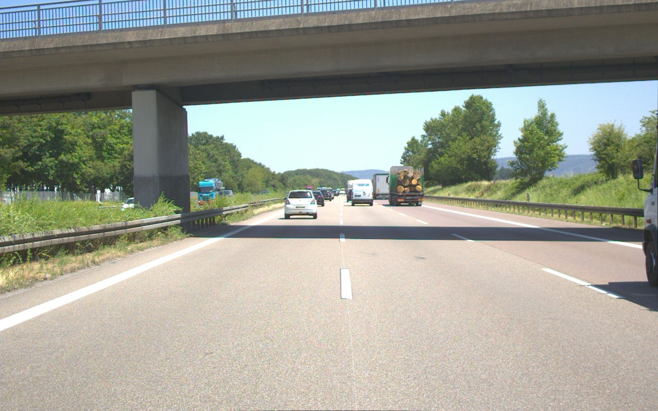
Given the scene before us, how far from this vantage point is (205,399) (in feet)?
28.2

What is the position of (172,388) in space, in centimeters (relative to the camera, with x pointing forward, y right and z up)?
(904, -118, -143)

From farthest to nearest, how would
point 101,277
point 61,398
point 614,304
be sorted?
point 101,277
point 614,304
point 61,398

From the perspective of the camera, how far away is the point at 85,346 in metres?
11.7

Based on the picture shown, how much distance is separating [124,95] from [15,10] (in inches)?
370

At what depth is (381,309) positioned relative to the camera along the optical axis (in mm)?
15001

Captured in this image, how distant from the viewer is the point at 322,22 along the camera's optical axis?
36.2 metres

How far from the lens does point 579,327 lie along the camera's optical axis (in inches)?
516

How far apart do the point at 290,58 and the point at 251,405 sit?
3151 cm

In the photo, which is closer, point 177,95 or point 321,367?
point 321,367

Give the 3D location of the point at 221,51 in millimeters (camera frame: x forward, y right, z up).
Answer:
(39529, -3534, 5005)

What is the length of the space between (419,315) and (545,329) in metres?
1.94

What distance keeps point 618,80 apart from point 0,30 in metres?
21.8

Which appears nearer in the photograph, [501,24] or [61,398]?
[61,398]

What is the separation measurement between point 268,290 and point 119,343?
6.27 m

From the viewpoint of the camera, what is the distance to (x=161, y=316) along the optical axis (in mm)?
14206

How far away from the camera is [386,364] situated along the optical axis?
33.6ft

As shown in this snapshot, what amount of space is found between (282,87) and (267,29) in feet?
30.5

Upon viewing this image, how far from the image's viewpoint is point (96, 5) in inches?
1544

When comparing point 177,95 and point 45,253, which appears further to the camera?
point 177,95

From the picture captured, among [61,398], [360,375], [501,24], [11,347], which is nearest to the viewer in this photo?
[61,398]

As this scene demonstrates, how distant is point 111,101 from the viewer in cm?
4900

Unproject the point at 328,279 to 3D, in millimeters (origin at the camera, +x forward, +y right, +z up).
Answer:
(19765, 22, -1309)
